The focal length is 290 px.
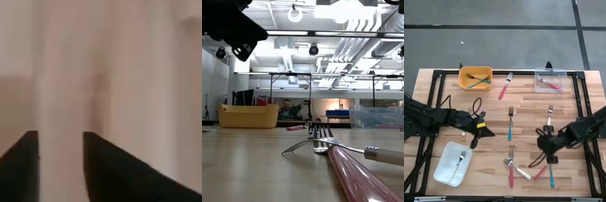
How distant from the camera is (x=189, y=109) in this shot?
0.216 meters

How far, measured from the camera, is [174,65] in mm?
217

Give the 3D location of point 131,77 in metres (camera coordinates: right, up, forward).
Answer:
(0.020, 0.016, 0.211)

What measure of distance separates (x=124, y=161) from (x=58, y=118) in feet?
0.397

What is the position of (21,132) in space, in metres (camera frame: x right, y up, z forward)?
(-0.054, -0.021, 0.193)

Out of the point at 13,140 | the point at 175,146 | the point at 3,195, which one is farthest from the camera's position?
the point at 175,146

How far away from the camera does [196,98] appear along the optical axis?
21.8 cm

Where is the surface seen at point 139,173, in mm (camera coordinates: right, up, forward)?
(9, -18, 76)

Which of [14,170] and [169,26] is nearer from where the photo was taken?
[14,170]

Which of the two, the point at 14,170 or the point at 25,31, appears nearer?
the point at 14,170

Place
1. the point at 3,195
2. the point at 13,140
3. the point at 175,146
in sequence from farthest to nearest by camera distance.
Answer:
1. the point at 175,146
2. the point at 13,140
3. the point at 3,195

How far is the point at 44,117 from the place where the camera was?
196 mm

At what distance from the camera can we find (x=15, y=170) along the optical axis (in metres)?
0.070

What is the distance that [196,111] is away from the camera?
21.6 centimetres

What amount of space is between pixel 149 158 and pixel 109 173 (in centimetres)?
13.3

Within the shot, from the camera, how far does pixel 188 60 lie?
0.219m

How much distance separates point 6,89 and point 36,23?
0.051 meters

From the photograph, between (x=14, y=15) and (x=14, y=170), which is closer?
(x=14, y=170)

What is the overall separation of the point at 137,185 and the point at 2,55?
155 millimetres

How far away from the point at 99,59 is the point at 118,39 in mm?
20

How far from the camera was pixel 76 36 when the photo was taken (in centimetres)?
20.6

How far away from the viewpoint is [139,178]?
7.3 cm
